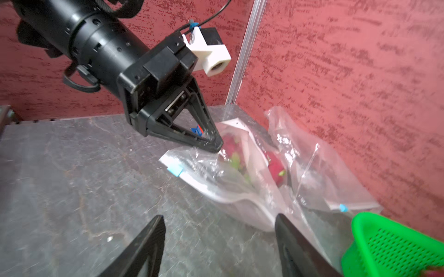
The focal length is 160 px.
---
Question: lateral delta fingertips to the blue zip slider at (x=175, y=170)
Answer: 4.9 centimeters left.

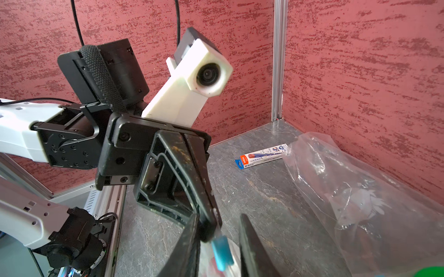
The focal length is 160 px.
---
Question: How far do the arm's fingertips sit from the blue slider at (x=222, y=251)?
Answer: Approx. 1.3 centimeters.

